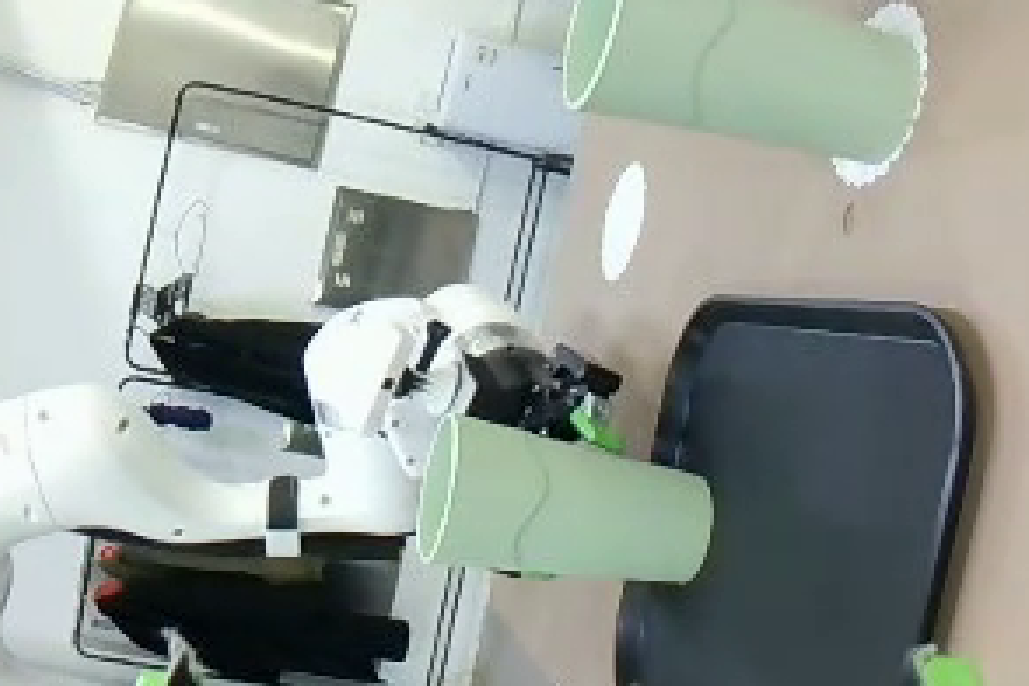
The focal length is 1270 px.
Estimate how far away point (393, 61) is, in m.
4.296
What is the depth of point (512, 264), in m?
4.356
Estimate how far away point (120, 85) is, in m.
4.160
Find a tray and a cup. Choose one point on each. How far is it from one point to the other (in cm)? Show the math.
Tray: at (820, 414), depth: about 61.5 cm
Cup: at (516, 502), depth: about 68.0 cm
Gap across the image: about 15.9 cm
Depth gap = 68.0 - 61.5 = 6.5 cm
Total distance = sqrt(gap across the image^2 + depth gap^2) = sqrt(15.9^2 + 6.5^2) = 17.2 cm
